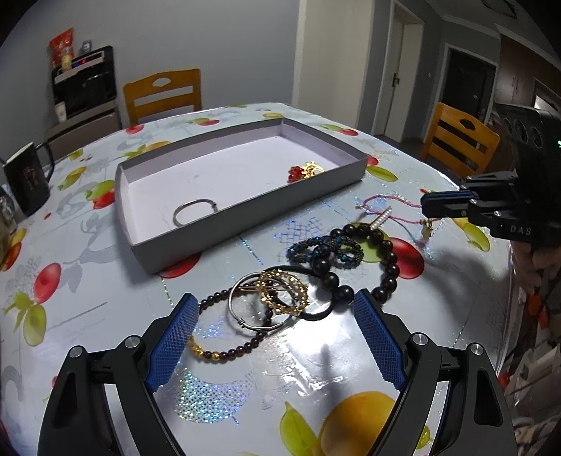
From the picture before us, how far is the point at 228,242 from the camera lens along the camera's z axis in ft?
0.647

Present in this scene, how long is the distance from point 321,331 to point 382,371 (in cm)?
7.3

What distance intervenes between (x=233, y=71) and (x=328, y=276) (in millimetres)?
1546

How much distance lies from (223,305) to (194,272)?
0.040 m

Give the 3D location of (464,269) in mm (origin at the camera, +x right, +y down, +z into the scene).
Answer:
(204, 44, 184)

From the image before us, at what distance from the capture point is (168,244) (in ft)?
0.511

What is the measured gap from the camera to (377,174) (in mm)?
322

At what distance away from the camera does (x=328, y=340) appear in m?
0.135

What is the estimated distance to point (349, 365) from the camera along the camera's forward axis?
0.398ft

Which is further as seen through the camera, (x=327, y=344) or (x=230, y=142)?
(x=230, y=142)

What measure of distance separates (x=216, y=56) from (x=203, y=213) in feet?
4.644

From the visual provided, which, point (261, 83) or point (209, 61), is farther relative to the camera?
point (261, 83)

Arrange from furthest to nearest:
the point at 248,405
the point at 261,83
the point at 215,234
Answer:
the point at 261,83, the point at 215,234, the point at 248,405

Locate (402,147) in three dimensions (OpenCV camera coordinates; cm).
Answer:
(176.7, -118.2, 277.5)

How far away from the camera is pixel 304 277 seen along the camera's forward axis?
17.5 centimetres

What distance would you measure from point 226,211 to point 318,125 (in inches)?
16.49

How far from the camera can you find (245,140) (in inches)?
14.09

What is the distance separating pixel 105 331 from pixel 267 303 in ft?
0.428

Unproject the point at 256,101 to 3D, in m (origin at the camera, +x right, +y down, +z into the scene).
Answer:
(-0.170, -0.926, 1.457)

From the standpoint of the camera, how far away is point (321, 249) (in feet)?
0.570

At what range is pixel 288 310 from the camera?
13.9cm

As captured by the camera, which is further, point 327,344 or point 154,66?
point 154,66

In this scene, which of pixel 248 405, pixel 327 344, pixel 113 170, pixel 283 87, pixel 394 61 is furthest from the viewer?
pixel 394 61
